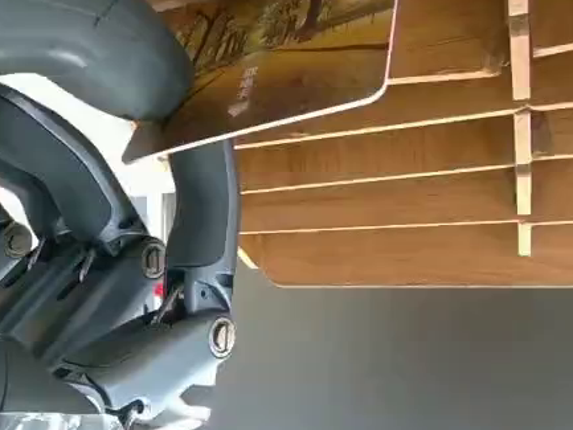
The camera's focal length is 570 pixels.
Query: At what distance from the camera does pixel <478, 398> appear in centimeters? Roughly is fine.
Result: 27 centimeters
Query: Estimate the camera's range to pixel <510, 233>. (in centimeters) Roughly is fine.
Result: 22 centimeters
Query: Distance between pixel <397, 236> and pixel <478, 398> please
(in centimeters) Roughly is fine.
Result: 10 centimeters
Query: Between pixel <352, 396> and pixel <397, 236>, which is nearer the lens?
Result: pixel <397, 236>
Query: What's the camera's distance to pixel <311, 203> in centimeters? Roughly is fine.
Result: 21 centimeters
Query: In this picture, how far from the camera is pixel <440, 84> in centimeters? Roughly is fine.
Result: 16 centimeters
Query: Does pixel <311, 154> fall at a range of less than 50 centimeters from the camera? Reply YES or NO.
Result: YES
